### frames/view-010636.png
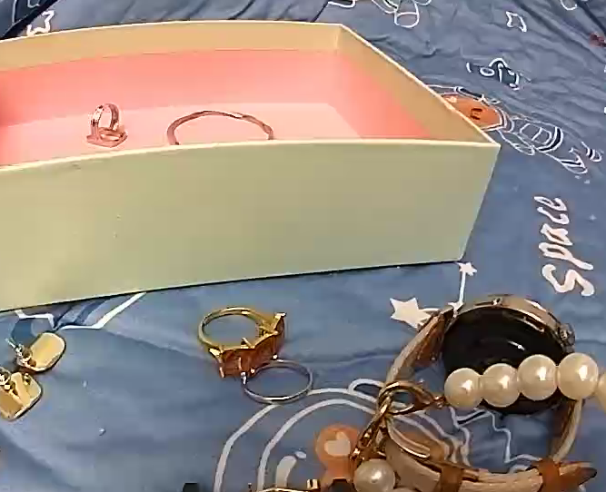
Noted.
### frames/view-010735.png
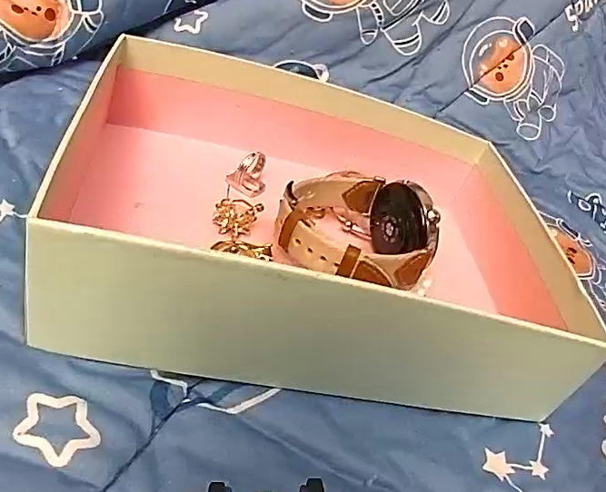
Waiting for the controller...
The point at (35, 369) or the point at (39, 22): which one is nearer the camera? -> point at (35, 369)
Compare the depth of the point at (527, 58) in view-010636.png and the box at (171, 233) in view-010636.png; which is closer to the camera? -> box at (171, 233) in view-010636.png
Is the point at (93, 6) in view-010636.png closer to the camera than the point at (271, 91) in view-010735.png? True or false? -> false
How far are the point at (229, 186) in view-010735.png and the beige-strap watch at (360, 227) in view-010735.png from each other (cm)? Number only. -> 6.3
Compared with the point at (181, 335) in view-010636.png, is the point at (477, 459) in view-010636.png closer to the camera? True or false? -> true
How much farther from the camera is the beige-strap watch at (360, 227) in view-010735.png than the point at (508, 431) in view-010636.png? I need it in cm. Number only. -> 11.4
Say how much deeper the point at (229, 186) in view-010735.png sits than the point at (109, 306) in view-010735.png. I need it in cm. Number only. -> 11.0
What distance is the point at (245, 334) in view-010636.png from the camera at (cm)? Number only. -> 15.9
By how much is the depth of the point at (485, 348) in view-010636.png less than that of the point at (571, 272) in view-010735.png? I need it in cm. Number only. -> 6.5
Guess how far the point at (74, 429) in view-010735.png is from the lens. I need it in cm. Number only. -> 13.4
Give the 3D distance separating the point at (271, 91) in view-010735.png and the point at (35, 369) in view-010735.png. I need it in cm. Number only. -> 17.4
